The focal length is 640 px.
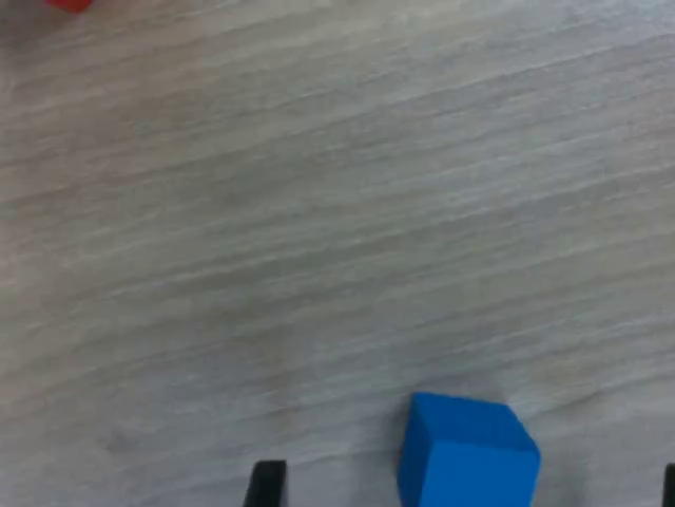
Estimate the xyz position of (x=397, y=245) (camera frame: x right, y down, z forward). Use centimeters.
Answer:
(1.5, -0.2, 15.6)

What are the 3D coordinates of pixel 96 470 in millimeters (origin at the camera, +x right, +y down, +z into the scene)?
(-61, 55, 167)

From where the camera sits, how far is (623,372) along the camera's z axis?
0.546 feet

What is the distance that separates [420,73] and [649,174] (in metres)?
0.060

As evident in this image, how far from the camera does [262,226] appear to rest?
0.153 meters

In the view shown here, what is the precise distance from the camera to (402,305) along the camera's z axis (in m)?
0.159

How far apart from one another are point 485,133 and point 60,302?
0.108 m

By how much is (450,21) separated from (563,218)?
0.053 meters

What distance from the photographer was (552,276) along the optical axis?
0.522ft

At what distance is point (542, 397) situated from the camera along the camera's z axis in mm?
167

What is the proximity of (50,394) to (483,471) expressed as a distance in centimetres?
10.6

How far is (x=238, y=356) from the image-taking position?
0.161 m

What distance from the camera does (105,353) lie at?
0.159 meters

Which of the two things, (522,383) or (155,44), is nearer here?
(155,44)

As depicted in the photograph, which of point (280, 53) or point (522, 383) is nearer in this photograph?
point (280, 53)

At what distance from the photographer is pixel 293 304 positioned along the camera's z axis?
158mm

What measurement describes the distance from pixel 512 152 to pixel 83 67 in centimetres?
9.8

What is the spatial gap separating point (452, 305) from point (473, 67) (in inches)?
2.23

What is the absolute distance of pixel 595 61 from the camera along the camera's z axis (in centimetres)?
14.7

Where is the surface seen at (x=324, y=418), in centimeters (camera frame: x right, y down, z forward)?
(-0.3, 4.2, 16.6)
